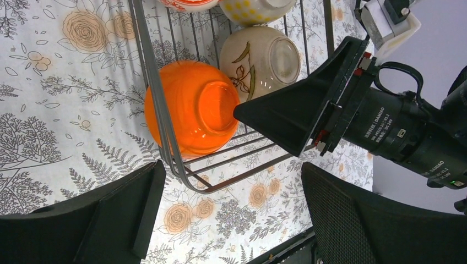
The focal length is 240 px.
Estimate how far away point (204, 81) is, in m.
0.239
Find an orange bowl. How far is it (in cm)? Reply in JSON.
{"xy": [200, 91], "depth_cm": 23.3}
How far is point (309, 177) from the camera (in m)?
0.130
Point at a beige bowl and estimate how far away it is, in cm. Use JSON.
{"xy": [260, 57], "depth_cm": 28.1}
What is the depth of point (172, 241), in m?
0.306
